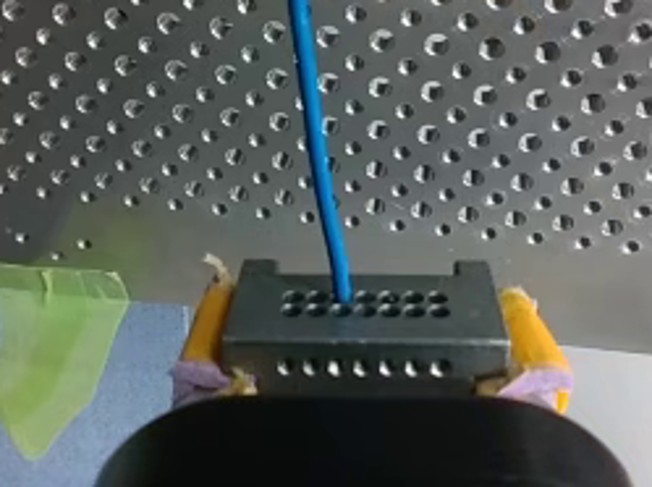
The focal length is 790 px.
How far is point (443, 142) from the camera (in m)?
0.316
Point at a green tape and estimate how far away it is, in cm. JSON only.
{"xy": [61, 307], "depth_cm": 40.7}
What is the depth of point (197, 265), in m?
0.378
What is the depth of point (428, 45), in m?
0.290
